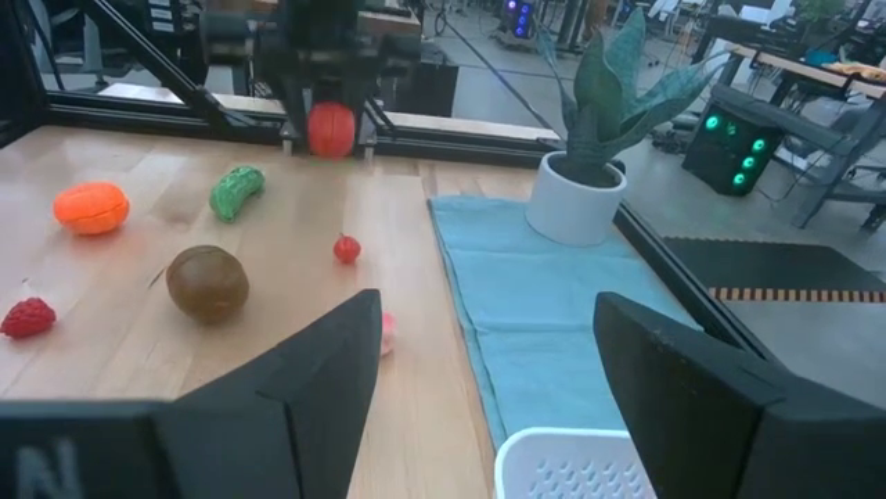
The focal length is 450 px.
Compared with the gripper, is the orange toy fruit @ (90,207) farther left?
yes
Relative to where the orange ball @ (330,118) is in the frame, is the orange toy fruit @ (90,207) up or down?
down
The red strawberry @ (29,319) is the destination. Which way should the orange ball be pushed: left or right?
left
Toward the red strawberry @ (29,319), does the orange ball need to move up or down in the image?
down
